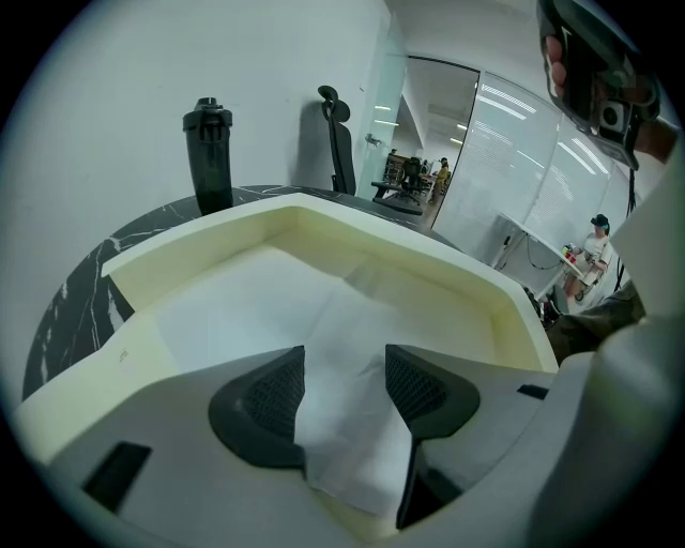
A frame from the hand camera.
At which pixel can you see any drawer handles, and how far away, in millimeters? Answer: I'd need a view that shows the drawer handles, and this one doesn't.
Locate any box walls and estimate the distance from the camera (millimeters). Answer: (460, 272), 129 millimetres
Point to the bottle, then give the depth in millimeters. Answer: (208, 156), 193 millimetres
